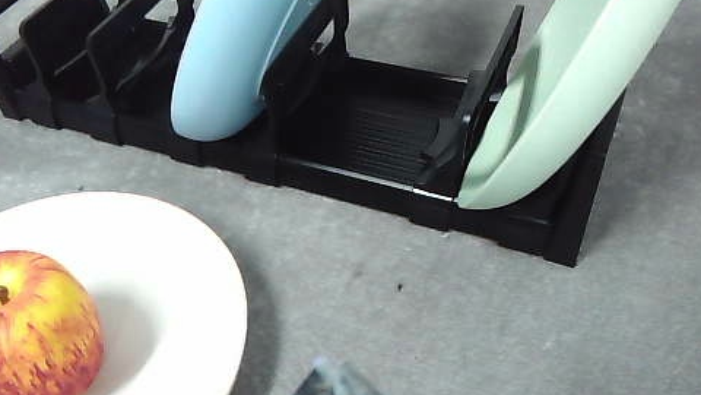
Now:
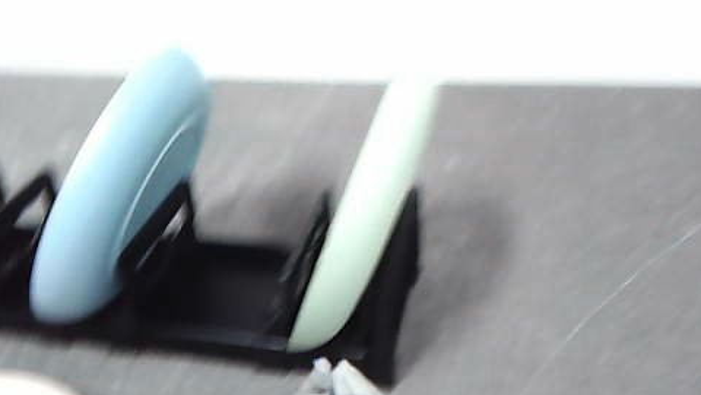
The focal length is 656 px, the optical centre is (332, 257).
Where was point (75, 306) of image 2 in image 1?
[217, 123]
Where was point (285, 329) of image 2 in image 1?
[454, 180]
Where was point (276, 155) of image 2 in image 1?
out of view
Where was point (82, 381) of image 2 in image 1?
[217, 207]
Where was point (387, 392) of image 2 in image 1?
[568, 267]
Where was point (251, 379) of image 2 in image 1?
[405, 230]
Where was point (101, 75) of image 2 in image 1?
out of view
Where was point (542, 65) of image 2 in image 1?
out of view
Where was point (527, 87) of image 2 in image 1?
out of view
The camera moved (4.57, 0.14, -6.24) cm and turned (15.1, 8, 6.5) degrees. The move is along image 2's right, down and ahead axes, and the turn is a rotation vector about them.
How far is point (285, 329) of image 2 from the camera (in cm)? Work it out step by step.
Same point in image 1: (454, 180)
Lens distortion: small
Corrected for the turn = (454, 180) rotated by (-15.1, -8, -6.5) degrees = (361, 346)
Parallax in x = 361 - 285 = 76 px
Pixels from centre = 361 - 332 = 29 px
Depth = (focal length * move right - pixels from centre * move ahead) / parallax = (656 * 4.57 - 29 * (-6.24)) / 76 = (2997.92 - (-180.96)) / 76 = 3178.88 / 76 = 41.8 cm
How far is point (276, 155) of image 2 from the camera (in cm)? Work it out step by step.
Same point in image 1: out of view, so can't triangulate
Estimated depth ~ 66.6 cm
